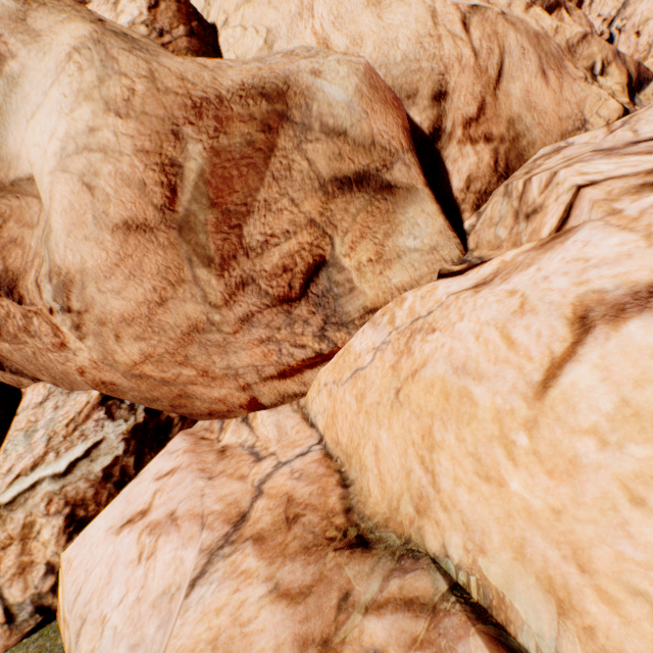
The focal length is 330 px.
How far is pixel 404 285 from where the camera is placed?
6254 millimetres

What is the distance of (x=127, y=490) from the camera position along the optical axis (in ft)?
22.3

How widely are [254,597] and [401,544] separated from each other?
1528 millimetres

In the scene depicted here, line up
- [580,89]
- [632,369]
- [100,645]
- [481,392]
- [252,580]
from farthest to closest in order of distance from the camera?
1. [580,89]
2. [100,645]
3. [252,580]
4. [481,392]
5. [632,369]

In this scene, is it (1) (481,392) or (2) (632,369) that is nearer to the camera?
(2) (632,369)

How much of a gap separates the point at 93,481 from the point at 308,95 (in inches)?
338

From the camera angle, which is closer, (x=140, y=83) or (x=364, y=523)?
(x=364, y=523)

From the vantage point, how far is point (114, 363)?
252 inches

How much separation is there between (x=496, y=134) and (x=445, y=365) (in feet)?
22.8

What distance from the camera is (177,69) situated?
17.6 ft

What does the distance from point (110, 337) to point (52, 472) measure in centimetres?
308

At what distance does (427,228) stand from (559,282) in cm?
402

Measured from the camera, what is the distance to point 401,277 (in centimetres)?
627

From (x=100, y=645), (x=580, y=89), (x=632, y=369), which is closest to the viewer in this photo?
(x=632, y=369)

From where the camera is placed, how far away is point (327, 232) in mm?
6184

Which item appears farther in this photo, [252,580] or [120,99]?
[120,99]

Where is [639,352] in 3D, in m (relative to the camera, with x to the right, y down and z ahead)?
(2.12, 0.18, 2.21)

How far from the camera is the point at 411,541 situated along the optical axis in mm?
3260

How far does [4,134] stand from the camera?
596cm

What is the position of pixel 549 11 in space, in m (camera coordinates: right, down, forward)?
(6.40, -9.04, 9.38)

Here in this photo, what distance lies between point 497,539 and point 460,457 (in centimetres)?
69

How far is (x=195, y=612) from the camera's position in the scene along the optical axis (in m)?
3.26

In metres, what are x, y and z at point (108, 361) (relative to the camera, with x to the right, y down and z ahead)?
(-4.25, 0.69, 6.37)
